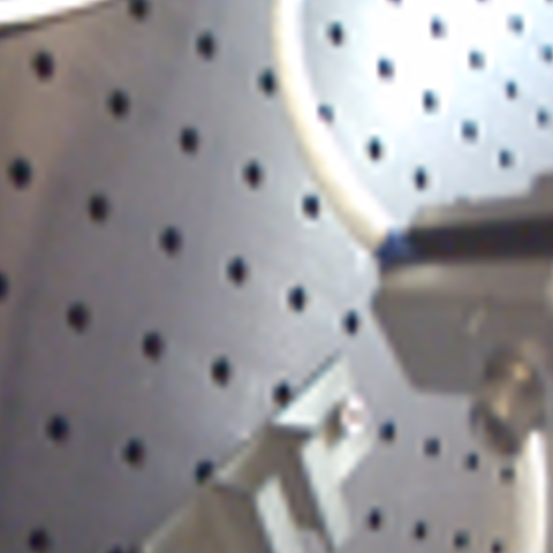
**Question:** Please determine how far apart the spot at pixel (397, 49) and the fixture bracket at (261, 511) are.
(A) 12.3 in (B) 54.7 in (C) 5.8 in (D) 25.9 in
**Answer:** (C)

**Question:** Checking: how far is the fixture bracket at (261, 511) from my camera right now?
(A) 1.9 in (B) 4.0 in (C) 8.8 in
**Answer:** (C)

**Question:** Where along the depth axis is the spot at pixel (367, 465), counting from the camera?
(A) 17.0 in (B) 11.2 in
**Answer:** (B)

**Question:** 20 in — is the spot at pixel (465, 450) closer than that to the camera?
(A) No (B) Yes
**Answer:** (B)

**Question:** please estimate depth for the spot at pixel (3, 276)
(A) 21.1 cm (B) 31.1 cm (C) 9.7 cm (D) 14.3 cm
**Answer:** (A)

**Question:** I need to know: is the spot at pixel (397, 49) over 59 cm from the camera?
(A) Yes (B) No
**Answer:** (B)

